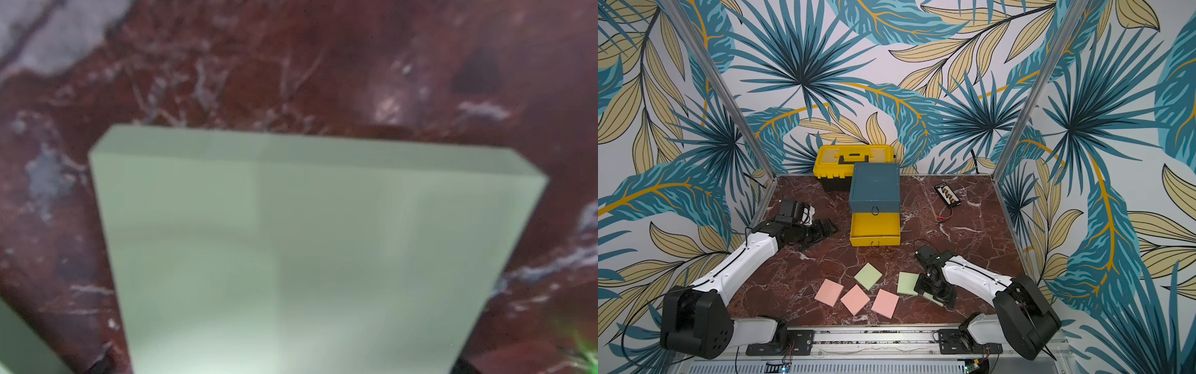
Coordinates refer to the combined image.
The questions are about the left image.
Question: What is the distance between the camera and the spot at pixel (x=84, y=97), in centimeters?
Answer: About 5.8 centimeters from the camera.

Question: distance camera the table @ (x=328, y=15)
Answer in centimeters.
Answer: 5.6 centimeters.

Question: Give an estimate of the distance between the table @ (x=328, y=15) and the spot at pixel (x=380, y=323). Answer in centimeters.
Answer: About 6.3 centimeters, straight-line.

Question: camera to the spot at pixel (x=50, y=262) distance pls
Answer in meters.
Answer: That's 0.075 meters.

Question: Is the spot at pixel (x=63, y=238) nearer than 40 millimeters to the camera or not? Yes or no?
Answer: no

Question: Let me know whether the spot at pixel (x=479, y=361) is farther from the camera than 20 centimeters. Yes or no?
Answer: no

